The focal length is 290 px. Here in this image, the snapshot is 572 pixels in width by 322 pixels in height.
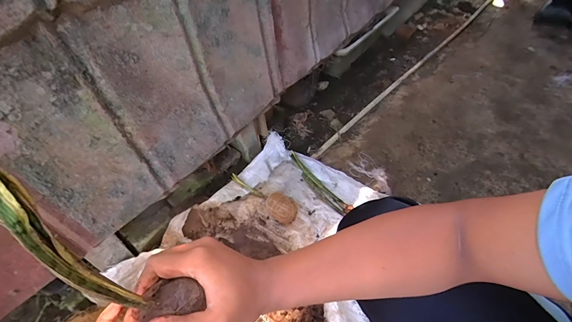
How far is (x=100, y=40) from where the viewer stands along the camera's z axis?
1.515 feet

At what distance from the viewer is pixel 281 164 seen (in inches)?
39.96

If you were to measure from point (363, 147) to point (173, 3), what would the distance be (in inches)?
29.98

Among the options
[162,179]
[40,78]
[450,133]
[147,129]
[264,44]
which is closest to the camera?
[40,78]

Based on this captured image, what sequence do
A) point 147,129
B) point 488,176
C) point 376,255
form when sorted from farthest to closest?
point 488,176 → point 147,129 → point 376,255

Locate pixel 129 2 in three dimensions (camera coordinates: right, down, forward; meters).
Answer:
(-0.254, -0.257, 0.471)

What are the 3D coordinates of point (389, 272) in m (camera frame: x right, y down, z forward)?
(0.113, 0.121, 0.316)

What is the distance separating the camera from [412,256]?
12.30 inches

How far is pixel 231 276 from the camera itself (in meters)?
0.29

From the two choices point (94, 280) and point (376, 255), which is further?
point (376, 255)

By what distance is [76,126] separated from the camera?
0.48m

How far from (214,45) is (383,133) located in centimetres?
70.8

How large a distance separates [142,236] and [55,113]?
0.45m

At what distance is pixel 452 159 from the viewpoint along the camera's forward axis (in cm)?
96.8

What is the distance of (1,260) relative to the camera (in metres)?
0.47

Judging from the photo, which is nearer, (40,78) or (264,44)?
(40,78)

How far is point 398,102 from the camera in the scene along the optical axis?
3.940ft

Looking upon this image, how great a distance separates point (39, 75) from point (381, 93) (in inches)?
43.82

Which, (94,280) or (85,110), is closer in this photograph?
(94,280)

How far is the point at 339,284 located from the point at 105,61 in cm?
48.9

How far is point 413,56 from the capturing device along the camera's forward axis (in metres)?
1.38

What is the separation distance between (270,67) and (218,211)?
0.46 meters

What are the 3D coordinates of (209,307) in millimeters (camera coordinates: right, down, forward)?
(-69, 133, 263)
